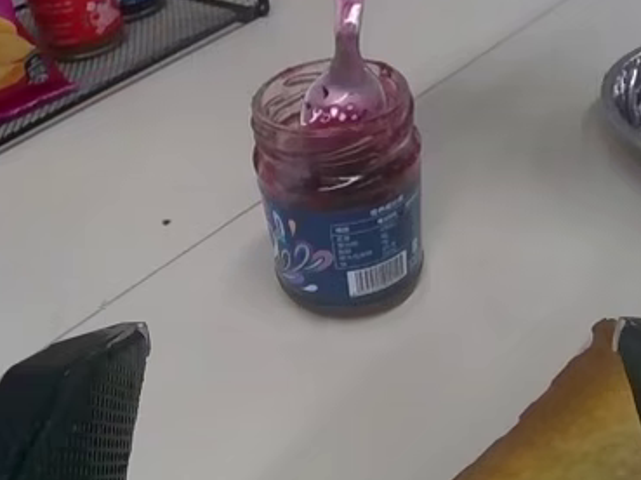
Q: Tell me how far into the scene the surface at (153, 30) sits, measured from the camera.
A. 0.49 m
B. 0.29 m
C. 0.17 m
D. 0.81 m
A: A
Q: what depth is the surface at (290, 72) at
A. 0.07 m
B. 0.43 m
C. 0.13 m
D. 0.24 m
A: D
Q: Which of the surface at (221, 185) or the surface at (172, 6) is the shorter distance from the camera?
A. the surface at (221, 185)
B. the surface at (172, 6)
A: A
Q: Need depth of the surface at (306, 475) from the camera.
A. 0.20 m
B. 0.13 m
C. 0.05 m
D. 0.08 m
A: A
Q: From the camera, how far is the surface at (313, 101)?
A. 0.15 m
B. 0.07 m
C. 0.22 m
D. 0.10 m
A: C
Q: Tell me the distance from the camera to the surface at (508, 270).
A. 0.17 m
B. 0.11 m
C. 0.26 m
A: C
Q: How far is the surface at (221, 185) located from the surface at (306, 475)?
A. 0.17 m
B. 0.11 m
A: A
